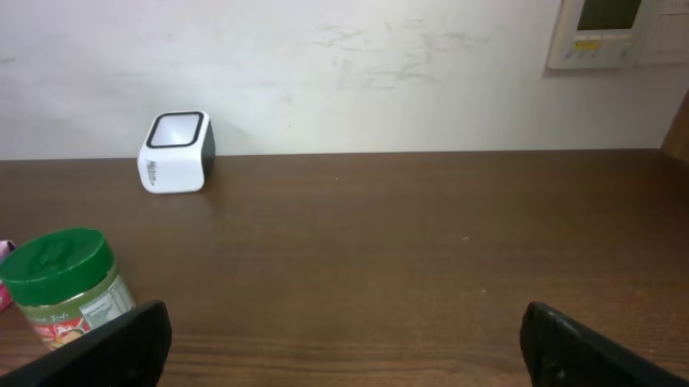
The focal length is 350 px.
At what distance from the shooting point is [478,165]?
22.55 inches

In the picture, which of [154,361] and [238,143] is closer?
[154,361]

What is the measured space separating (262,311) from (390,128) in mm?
396

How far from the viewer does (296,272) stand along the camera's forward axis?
14.15 inches

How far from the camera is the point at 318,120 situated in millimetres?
601

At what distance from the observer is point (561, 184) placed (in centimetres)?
51.1

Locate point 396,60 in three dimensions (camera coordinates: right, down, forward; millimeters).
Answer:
(87, -208, 550)

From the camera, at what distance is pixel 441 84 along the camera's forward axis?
567 mm

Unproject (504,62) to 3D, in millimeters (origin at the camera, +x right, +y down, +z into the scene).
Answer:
(257, -205, 548)

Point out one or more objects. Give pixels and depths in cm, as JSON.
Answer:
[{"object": "pale wall", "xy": [376, 65], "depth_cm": 55.3}, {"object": "white scanner", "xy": [176, 153], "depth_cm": 49.3}, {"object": "jar", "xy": [66, 285], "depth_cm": 24.2}]

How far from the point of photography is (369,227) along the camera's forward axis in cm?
42.6

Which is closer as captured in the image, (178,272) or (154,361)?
(154,361)

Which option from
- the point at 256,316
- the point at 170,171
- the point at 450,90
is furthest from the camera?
the point at 450,90

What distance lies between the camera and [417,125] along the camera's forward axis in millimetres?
603

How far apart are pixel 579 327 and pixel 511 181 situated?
0.493 m

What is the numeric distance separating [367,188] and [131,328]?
44.2cm

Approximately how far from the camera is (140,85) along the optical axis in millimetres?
576

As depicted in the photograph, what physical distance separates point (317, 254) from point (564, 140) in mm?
504
